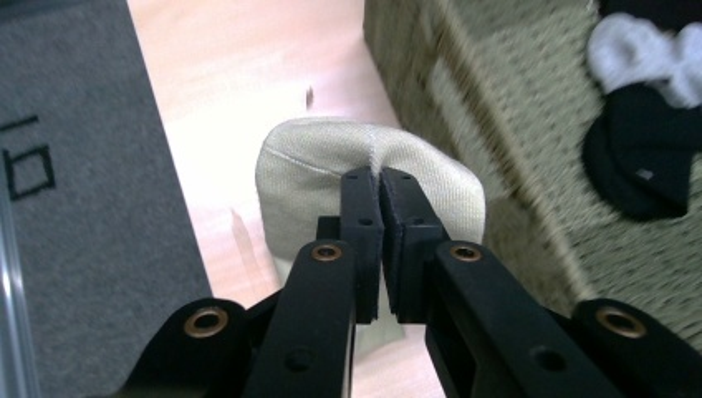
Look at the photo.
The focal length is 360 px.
1. Checking: how far is the point at (576, 276) from my camera right now in centimeters? A rough figure will do.
14 cm.
2. What's the straight distance from the beige sock seen at (318, 150) over to the point at (80, 113) in centimeters? A rough figure will do.
109 cm.
3. Please tell me the depth of the point at (32, 287) as seen from the camera. [centimeters] A rough figure will do.
84 cm.
4. Less than 30 cm from the camera: is that where the beige sock seen at (318, 150) is?
Yes.
